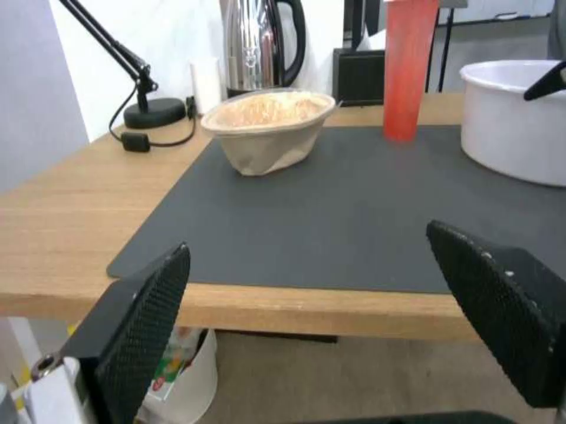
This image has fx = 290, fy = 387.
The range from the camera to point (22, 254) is 32.5 cm.
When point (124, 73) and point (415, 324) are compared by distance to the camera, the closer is point (415, 324).
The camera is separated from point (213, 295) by 25.7 cm.
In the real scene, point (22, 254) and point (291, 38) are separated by 68.4 cm, point to point.
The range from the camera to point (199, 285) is 26.7 cm.
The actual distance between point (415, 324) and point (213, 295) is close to 16.9 cm.
